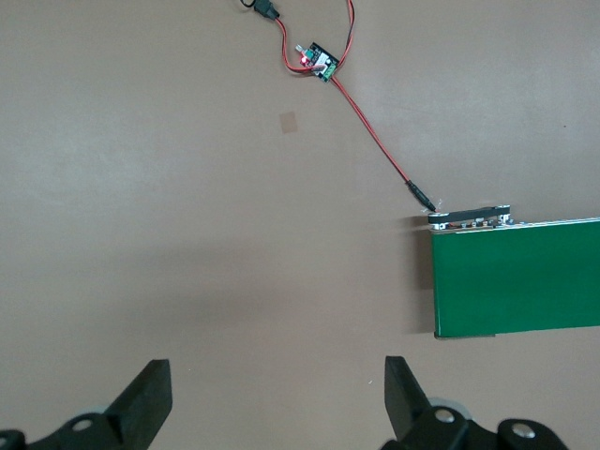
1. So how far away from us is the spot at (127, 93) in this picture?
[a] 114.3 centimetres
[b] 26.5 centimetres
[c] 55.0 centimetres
[c]
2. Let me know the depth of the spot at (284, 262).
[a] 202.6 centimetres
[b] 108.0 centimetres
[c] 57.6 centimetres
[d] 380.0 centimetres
[c]
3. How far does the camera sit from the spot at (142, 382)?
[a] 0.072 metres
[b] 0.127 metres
[b]
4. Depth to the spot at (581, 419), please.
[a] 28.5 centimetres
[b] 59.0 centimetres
[b]
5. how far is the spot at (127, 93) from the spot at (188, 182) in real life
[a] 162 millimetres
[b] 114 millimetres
[a]
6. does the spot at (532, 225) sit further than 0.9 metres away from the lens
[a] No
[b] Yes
[a]
